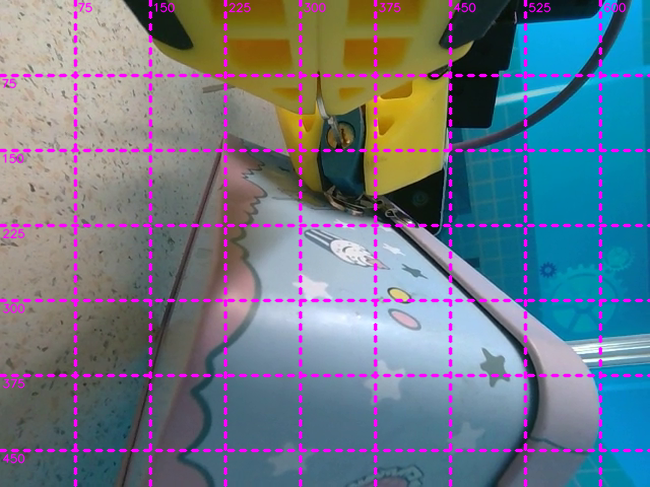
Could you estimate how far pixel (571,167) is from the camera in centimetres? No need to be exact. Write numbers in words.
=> seventy centimetres
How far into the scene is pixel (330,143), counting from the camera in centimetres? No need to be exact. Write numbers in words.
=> eleven centimetres
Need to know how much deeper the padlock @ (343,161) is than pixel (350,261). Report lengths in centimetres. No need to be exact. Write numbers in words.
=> three centimetres
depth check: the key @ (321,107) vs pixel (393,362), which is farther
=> the key @ (321,107)
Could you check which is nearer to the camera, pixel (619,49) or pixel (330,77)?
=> pixel (330,77)
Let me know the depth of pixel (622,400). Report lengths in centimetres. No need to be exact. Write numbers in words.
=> sixty-five centimetres
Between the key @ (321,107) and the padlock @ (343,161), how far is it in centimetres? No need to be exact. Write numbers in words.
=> three centimetres
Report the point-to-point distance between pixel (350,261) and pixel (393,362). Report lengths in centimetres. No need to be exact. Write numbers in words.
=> three centimetres
